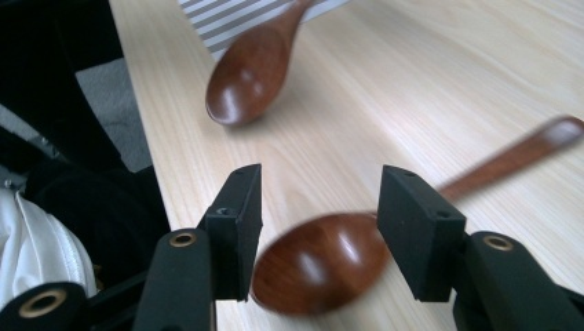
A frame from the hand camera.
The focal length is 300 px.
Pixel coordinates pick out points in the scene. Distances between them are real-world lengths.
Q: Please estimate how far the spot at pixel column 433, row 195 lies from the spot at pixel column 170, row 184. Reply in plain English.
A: Straight-line distance, the spot at pixel column 433, row 195 to the spot at pixel column 170, row 184: 154 mm.
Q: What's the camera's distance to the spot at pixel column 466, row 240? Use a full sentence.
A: The estimated depth of the spot at pixel column 466, row 240 from the camera is 70 mm.
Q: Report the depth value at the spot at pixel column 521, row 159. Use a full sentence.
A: From the viewpoint of this photo, the spot at pixel column 521, row 159 is 151 mm away.
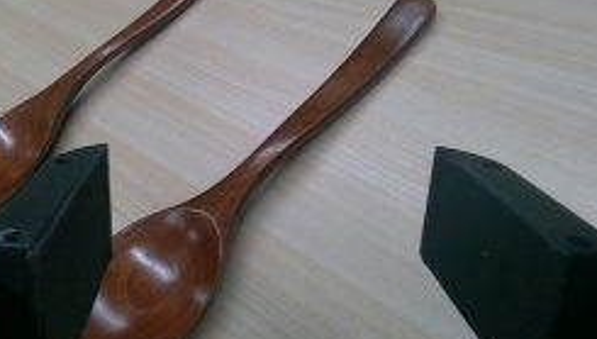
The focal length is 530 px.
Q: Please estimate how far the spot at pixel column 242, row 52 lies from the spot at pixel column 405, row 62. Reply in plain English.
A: Straight-line distance, the spot at pixel column 242, row 52 to the spot at pixel column 405, row 62: 64 mm.
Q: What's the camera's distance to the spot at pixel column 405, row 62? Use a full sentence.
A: The estimated depth of the spot at pixel column 405, row 62 from the camera is 200 mm.
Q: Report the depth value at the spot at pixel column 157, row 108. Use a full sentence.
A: From the viewpoint of this photo, the spot at pixel column 157, row 108 is 205 mm away.
